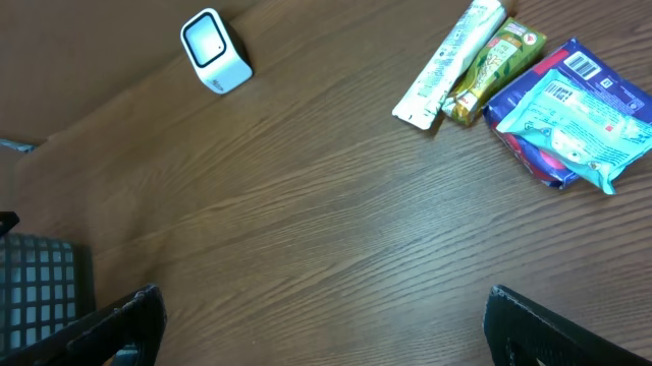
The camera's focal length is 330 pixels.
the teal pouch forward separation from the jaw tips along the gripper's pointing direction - 24 centimetres.
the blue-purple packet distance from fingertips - 42 centimetres.
